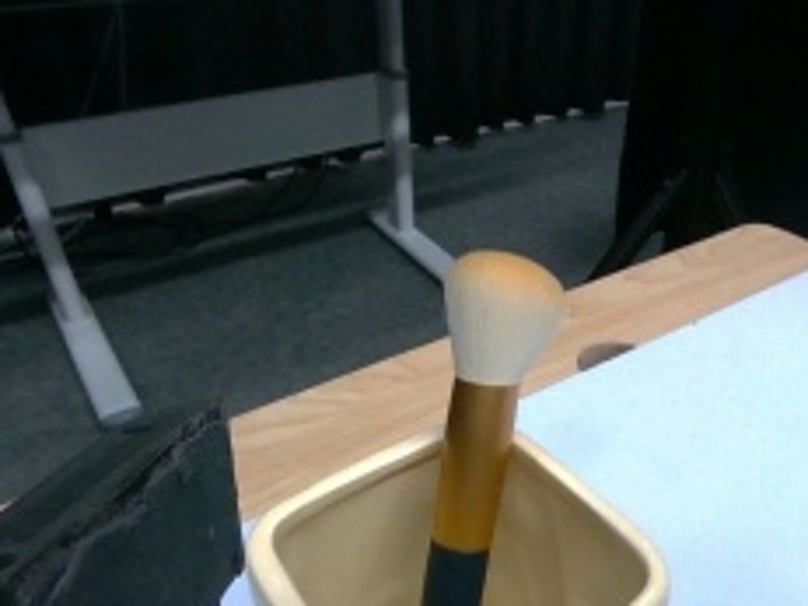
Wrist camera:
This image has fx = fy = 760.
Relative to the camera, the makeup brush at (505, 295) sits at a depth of 19.2cm.
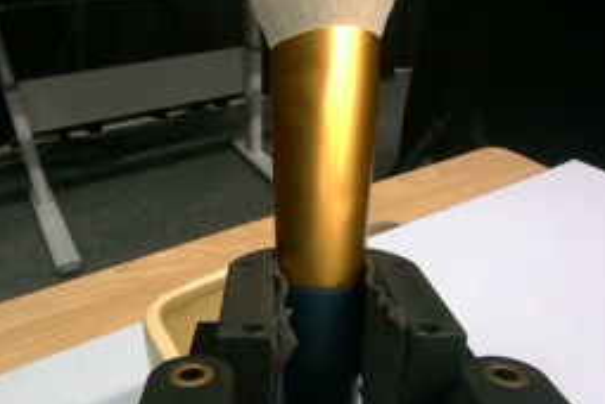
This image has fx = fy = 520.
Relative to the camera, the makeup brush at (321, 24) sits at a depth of 8.3cm.
